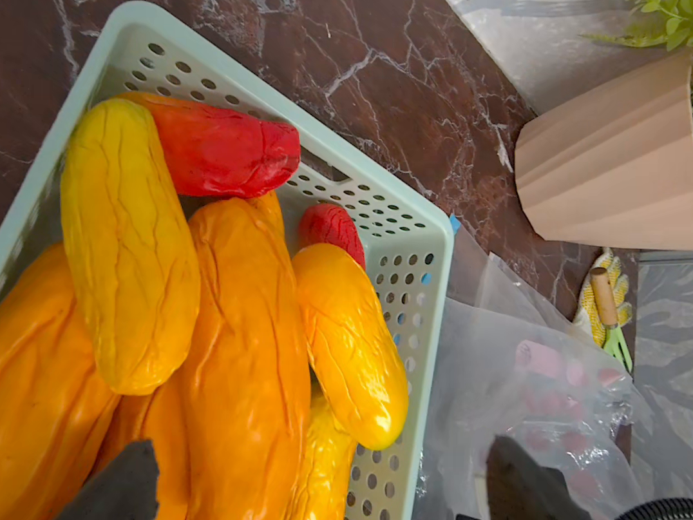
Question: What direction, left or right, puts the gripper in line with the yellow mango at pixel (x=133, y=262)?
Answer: Easy: left.

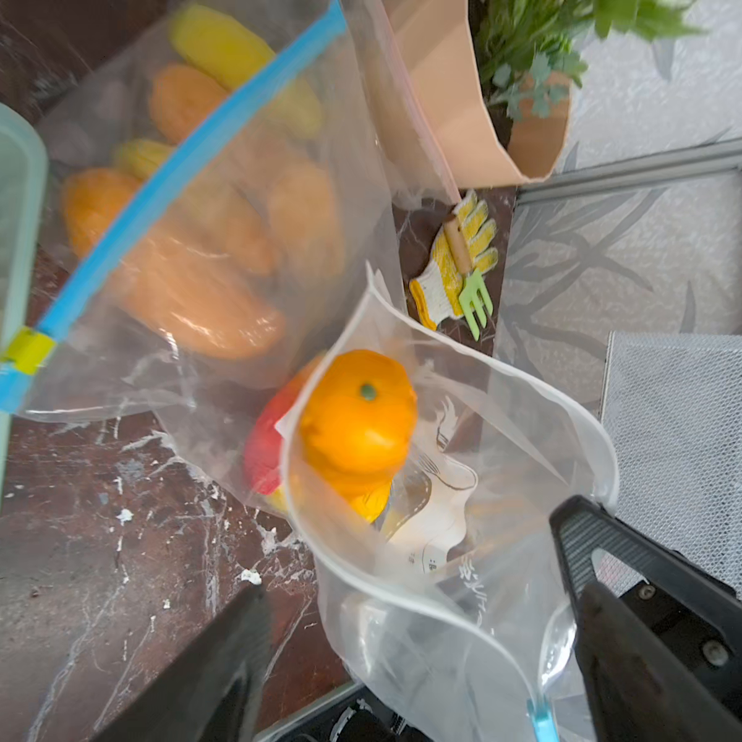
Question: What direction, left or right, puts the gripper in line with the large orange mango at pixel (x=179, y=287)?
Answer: Easy: left.

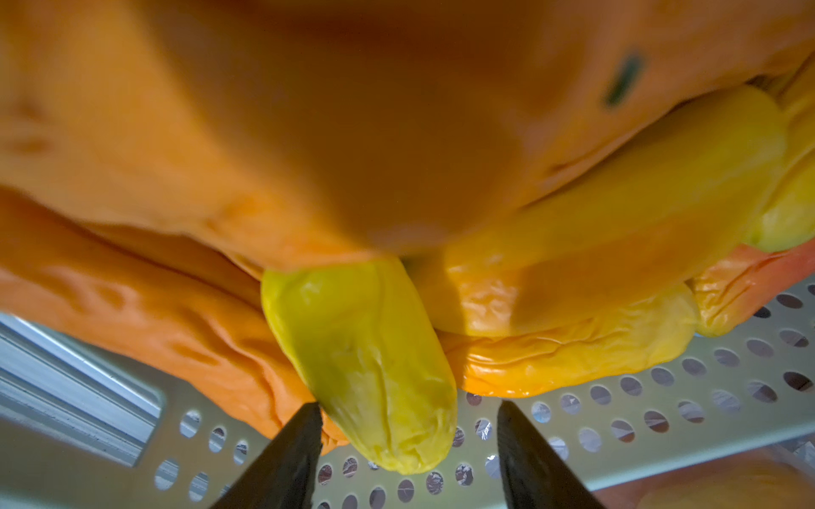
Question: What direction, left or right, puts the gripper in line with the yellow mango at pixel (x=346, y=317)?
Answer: Easy: left.

